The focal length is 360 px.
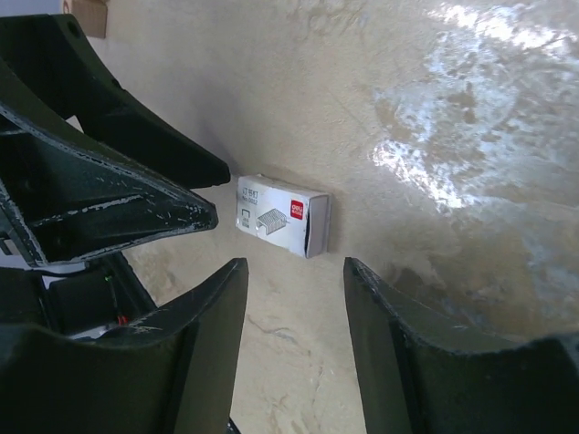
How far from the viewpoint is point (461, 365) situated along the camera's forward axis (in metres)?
0.05

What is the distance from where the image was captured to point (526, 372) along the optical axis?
0.113 feet

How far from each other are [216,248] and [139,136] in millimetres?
96

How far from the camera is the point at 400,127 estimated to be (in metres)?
0.14

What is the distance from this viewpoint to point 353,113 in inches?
6.26

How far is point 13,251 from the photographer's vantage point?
0.18 meters

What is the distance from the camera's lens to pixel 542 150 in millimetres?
109

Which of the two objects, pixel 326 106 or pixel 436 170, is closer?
pixel 436 170

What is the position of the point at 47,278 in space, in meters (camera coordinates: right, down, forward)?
(-0.256, 0.065, 0.382)

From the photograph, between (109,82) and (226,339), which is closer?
(226,339)

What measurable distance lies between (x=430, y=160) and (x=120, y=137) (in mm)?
162

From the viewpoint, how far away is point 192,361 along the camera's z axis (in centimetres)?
7.3

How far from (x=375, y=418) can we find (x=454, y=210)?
0.262 ft

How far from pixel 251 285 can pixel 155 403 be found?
0.581 feet

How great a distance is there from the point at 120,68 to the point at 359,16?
27.4cm

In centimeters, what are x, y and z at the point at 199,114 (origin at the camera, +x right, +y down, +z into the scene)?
(-6.2, -7.1, 25.1)

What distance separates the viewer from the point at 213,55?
22.9cm

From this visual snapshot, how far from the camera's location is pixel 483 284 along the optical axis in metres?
0.13

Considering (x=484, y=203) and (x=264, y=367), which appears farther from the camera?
(x=264, y=367)

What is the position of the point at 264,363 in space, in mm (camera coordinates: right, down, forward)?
(-17, 98, 240)

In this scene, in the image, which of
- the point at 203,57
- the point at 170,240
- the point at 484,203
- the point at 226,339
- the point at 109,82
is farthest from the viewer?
the point at 170,240

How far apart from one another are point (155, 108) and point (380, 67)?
8.48 inches

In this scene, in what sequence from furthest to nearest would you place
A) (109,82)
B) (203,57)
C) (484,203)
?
(203,57) → (109,82) → (484,203)
